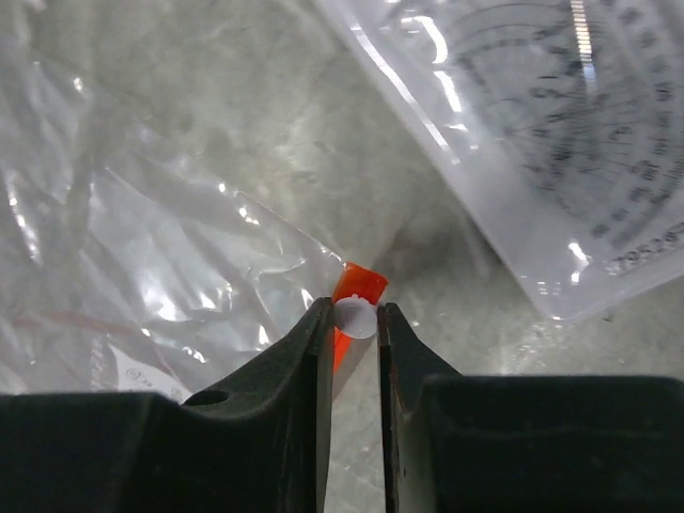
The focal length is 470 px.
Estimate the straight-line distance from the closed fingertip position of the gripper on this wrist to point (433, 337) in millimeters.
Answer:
32

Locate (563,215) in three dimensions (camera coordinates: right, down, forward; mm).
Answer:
(62, -12, 125)

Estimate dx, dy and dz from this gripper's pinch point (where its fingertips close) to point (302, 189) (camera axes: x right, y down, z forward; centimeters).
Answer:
(-1.8, -4.0, 0.7)

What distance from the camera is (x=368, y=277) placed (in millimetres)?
153

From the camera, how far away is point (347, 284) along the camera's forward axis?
0.505ft

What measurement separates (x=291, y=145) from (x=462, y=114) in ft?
0.183

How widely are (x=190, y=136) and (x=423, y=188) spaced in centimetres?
8.3

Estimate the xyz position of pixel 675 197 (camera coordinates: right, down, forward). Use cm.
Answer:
(8.6, -1.5, 11.2)

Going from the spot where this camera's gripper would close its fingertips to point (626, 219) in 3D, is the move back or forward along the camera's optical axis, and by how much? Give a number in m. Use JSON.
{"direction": "back", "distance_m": 0.030}

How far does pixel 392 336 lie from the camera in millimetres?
109

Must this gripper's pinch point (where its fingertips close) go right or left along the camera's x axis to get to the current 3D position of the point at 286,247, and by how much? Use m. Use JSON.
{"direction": "left", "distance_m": 0.025}

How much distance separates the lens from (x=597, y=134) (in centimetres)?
11.4

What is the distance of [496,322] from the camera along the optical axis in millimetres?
150

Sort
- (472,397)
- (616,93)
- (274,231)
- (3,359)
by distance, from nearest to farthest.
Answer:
(472,397) < (616,93) < (274,231) < (3,359)

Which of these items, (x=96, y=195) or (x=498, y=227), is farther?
(x=96, y=195)

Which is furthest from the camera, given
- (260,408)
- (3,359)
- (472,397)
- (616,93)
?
(3,359)

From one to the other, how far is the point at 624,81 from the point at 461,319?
0.084m

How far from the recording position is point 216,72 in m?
0.150

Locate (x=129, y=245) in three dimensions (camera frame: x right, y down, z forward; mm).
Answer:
(-88, -5, 198)

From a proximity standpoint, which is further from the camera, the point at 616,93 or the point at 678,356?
the point at 678,356

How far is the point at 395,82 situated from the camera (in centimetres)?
12.8

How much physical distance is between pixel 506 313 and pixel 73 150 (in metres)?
0.173

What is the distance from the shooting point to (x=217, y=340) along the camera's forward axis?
204 millimetres

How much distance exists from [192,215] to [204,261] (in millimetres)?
19

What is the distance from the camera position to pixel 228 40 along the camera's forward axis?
0.144 metres

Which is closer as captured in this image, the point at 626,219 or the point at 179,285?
the point at 626,219

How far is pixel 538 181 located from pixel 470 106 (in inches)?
1.09
